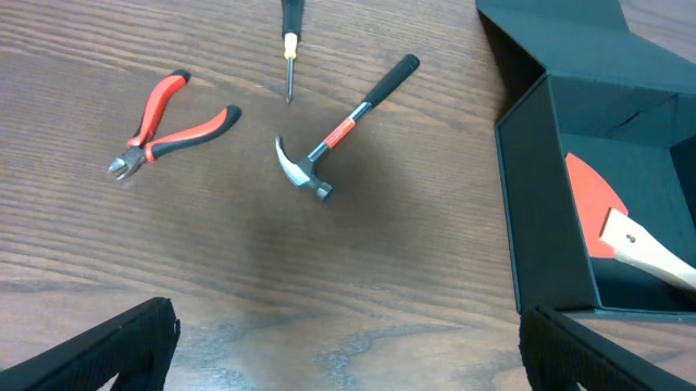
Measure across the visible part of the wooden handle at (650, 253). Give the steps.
True size ≈ 2.8 cm
Opposite edges: (640, 269), (658, 242)
Apparent size = √((658 − 640)² + (269 − 242)²) = 32 px
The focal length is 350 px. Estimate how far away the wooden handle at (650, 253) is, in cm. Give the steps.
Depth = focal length × true size ÷ apparent size = 350 × 2.8 ÷ 32 = 30.6 cm
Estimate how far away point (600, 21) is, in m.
0.430
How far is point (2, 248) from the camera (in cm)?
24.7
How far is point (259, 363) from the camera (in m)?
0.245
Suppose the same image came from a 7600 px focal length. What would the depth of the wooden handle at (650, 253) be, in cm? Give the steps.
Depth = focal length × true size ÷ apparent size = 7600 × 2.8 ÷ 32 = 665.0 cm
